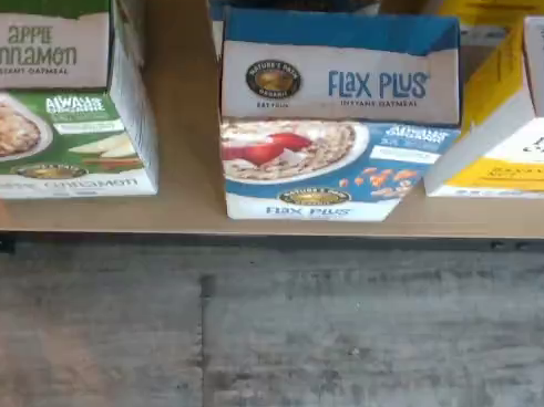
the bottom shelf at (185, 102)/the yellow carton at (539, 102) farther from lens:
the bottom shelf
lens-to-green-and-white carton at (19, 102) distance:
0.342 m
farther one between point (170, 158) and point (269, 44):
point (170, 158)
